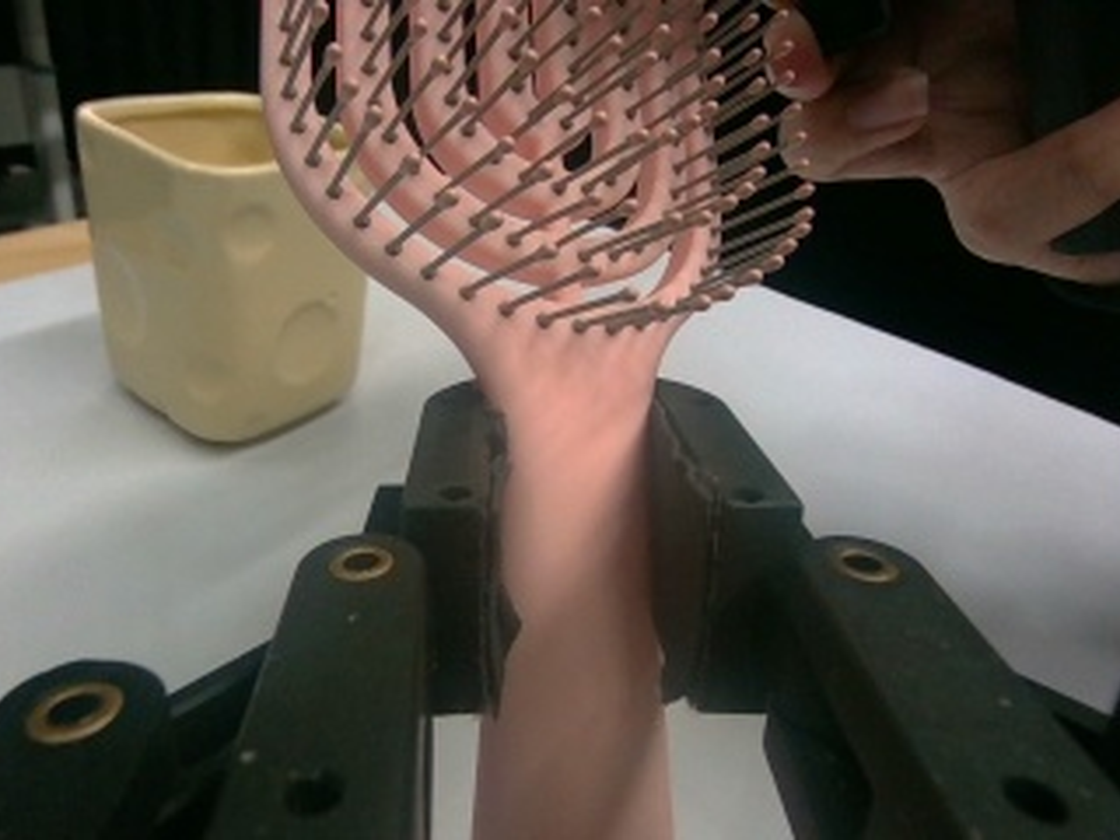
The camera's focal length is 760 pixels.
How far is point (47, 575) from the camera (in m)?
0.231
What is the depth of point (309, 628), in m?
0.063
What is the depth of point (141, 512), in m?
0.259
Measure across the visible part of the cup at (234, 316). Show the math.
Real span ≈ 13.3 cm
Edge pixels: (208, 95), (249, 439)
Apparent span = √((249 - 208)² + (439 - 95)²) = 346 px
